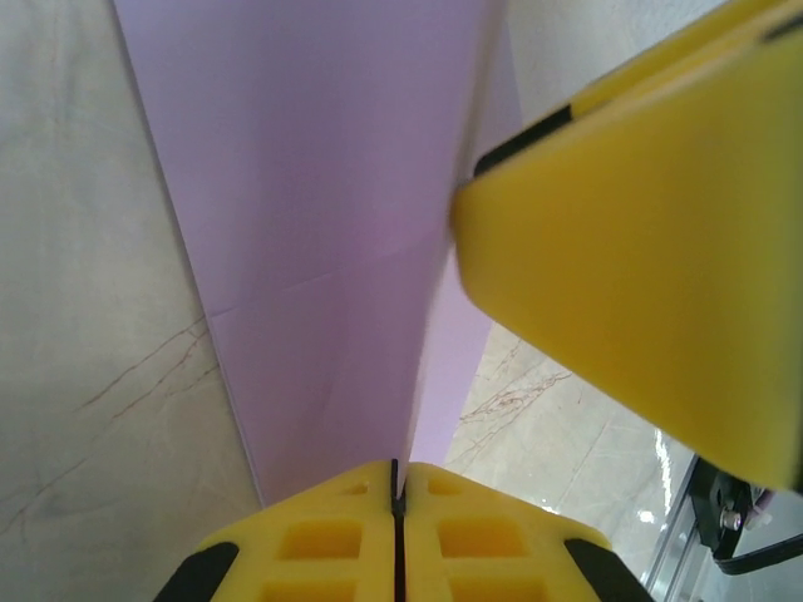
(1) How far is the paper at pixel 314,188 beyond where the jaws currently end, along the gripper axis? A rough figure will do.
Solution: Approx. 1 in.
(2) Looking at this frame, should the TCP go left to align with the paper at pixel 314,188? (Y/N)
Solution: Y.
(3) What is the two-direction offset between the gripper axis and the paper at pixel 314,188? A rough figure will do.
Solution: Left by 1 in, up by 2 in.
